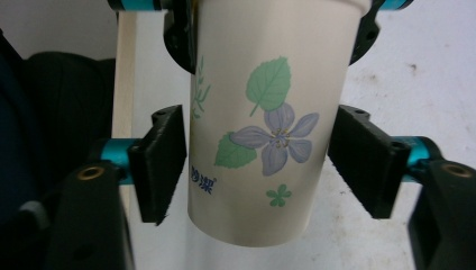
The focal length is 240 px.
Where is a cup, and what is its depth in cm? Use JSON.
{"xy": [269, 84], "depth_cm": 6.4}
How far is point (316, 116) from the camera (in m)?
0.07
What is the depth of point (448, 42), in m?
0.26
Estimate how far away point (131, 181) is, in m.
0.07
